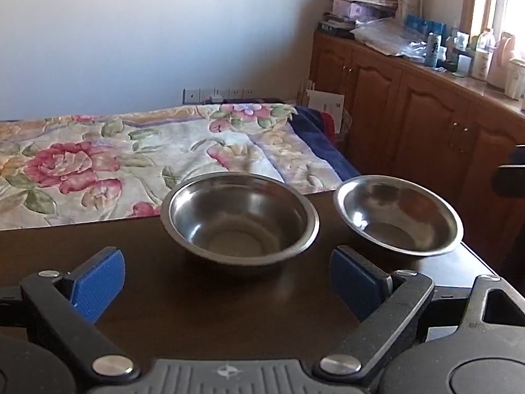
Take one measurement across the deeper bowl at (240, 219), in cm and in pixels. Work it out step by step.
True span ≈ 13.1 cm
Edges: (164, 200), (313, 242)
Apparent span = √((313 − 164)² + (242 − 200)²) = 155 px
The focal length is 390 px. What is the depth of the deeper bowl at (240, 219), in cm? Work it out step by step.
Distance from the camera = focal length × true span / apparent span = 390 × 13.1 / 155 = 33.0 cm
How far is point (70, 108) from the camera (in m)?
1.91
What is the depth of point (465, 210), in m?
1.23
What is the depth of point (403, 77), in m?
1.50
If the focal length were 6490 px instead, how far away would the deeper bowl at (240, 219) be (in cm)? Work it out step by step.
Distance from the camera = focal length × true span / apparent span = 6490 × 13.1 / 155 = 548.5 cm
